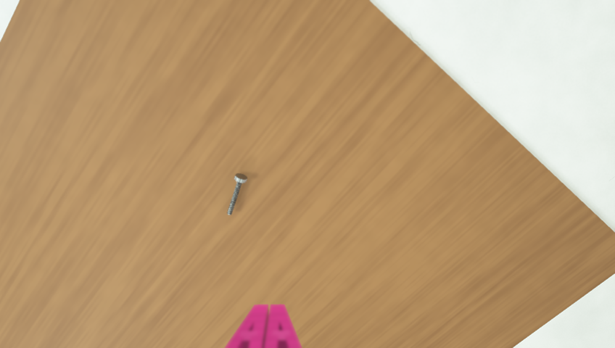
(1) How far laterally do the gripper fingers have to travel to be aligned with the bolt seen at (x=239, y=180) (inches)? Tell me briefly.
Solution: 1.0 inches left, approximately.
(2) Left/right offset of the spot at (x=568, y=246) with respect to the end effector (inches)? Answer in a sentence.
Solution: That's 7.3 inches right.
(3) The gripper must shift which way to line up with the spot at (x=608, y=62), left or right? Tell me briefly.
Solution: Right, no doubt.
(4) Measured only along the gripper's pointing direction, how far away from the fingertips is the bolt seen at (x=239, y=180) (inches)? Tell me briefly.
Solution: Around 4.5 inches forward.
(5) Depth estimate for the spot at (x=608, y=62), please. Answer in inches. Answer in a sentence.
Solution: It's about 8.2 inches away.
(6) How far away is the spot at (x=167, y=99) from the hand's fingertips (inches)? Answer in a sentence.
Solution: The fingertips are 5.4 inches from the spot at (x=167, y=99).
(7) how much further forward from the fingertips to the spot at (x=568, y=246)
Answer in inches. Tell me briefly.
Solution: Estimated 5.2 inches.
